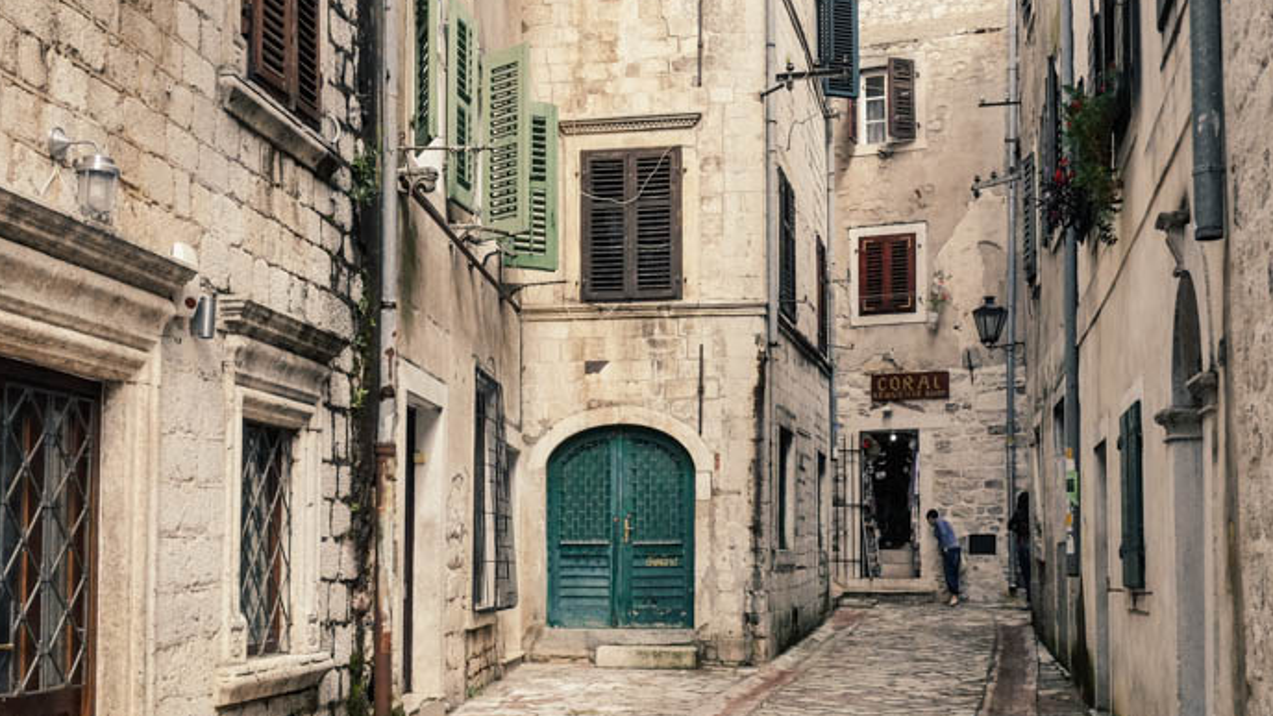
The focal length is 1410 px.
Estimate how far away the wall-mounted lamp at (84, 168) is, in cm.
517.6
